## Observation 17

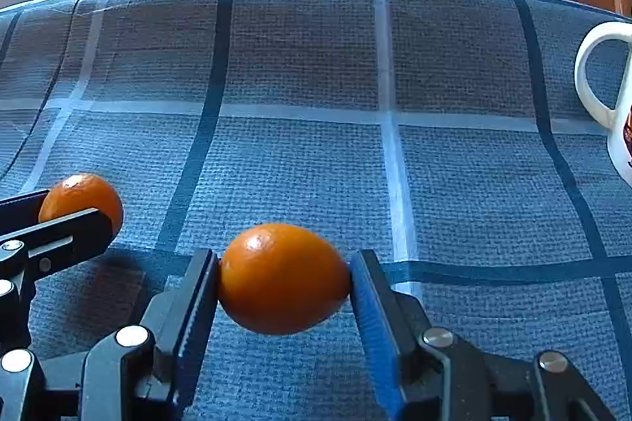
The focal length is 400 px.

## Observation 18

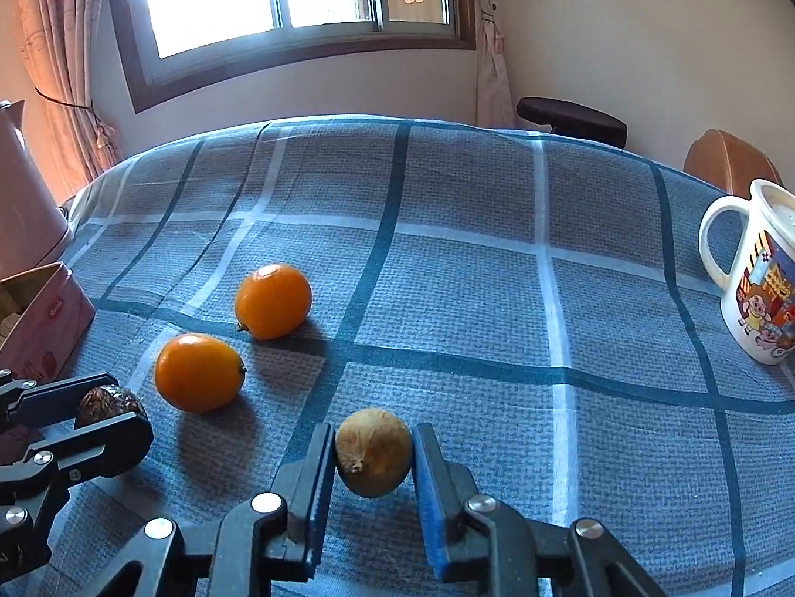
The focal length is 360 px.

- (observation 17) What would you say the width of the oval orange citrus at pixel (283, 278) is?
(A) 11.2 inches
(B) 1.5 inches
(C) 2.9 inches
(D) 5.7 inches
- B
